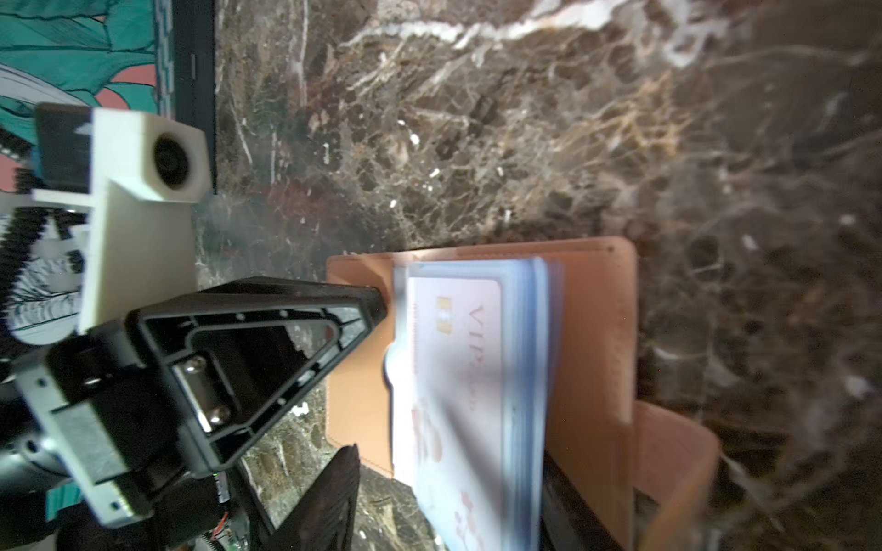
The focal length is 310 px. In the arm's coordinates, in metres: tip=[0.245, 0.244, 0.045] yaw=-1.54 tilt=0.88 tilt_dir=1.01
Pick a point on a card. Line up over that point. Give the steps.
Card: pixel (458, 381)
Where the gripper would land: (449, 453)
Error right in the image ≈ 0.005 m
Error up in the image ≈ 0.023 m
Image right, in the arm's axes = (cos(yaw), sin(yaw)) = (cos(-1.54), sin(-1.54)) = (0.031, -1.000)
Image up, in the arm's axes = (-sin(yaw), cos(yaw)) = (1.000, 0.031)
Move = error right × image right + error up × image up = 0.005 × (0.031, -1.000) + 0.023 × (1.000, 0.031) = (0.023, -0.004) m
Goal = tip + move = (0.245, 0.244) + (0.023, -0.004) = (0.268, 0.240) m
Length of the move = √(0.023² + (-0.004)²) = 0.023 m
Lined up already (within 0.02 m)? 0.023 ≥ 0.02, so no
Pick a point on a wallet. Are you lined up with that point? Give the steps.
Wallet: pixel (596, 334)
Where the gripper would land: (449, 453)
Error right in the image ≈ 0.037 m
Error up in the image ≈ 0.039 m
Image right, in the arm's axes = (cos(yaw), sin(yaw)) = (cos(-1.54), sin(-1.54)) = (0.031, -1.000)
Image up, in the arm's axes = (-sin(yaw), cos(yaw)) = (1.000, 0.031)
Move = error right × image right + error up × image up = 0.037 × (0.031, -1.000) + 0.039 × (1.000, 0.031) = (0.040, -0.036) m
Goal = tip + move = (0.245, 0.244) + (0.040, -0.036) = (0.285, 0.208) m
Length of the move = √(0.040² + (-0.036)²) = 0.054 m
Lined up (within 0.02 m)? 0.054 ≥ 0.02, so no
